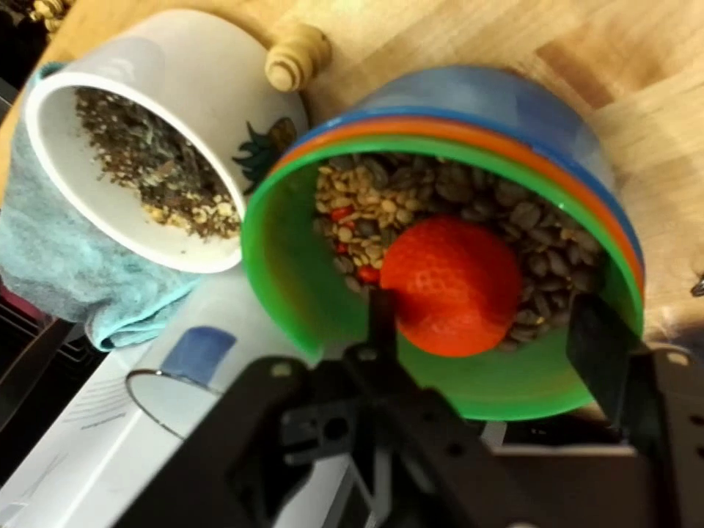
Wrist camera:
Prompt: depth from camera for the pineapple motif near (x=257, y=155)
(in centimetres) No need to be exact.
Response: 18 cm

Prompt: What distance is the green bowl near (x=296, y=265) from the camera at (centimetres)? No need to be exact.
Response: 19 cm

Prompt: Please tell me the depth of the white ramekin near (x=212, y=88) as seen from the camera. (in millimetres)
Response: 170 mm

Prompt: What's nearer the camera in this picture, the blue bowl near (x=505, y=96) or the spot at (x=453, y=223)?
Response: The blue bowl near (x=505, y=96)

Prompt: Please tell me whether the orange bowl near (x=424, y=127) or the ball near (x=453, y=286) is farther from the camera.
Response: The ball

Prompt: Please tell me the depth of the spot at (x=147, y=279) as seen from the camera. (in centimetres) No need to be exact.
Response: 33 cm

